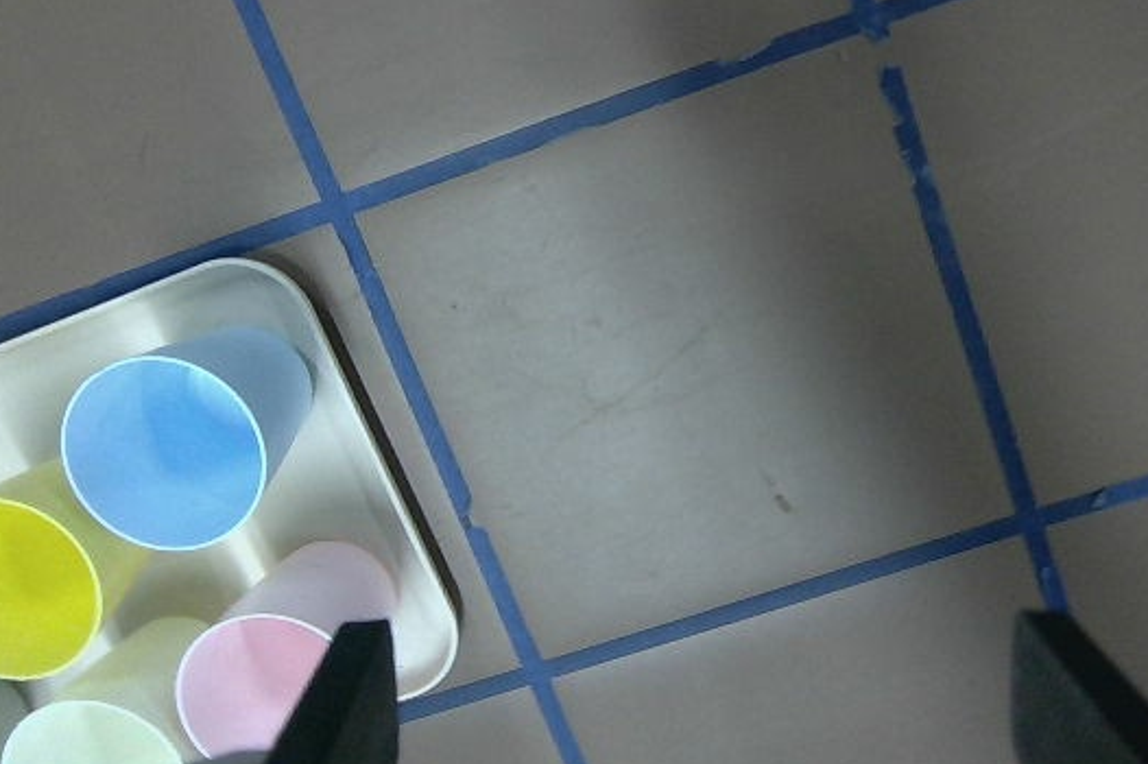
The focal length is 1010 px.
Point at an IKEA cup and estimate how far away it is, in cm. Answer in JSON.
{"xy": [180, 433], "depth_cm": 43.3}
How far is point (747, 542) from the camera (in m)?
0.47
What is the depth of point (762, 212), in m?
0.43
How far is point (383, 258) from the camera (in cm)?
44.0
